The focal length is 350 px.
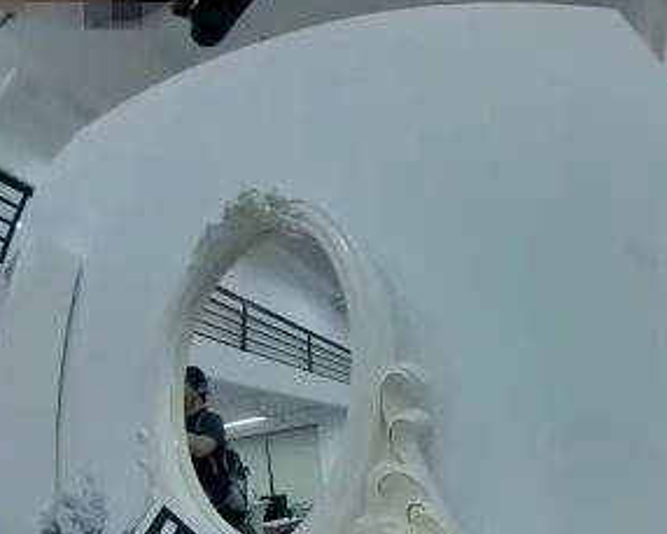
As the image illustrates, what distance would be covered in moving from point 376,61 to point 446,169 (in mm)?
473

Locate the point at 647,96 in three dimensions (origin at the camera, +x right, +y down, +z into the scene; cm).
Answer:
(55.0, -38.4, 51.1)

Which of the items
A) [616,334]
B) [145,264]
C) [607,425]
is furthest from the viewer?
[145,264]

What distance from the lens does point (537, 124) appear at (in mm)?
581

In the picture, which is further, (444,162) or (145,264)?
(145,264)

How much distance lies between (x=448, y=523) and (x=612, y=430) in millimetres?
245

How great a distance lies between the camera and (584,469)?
0.303m

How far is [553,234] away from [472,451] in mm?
345

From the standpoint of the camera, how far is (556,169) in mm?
519

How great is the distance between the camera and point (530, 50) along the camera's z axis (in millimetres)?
699

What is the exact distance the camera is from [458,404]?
42.5 cm

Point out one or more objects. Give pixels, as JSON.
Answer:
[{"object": "mirror", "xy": [288, 395]}]

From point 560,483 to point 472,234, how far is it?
15.43 inches

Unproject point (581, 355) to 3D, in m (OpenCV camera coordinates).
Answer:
(0.316, 0.101, 0.369)

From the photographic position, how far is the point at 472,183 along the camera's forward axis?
1.901 feet

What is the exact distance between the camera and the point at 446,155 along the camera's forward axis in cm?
63.6

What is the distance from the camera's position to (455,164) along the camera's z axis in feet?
2.019

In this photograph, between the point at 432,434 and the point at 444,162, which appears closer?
the point at 432,434
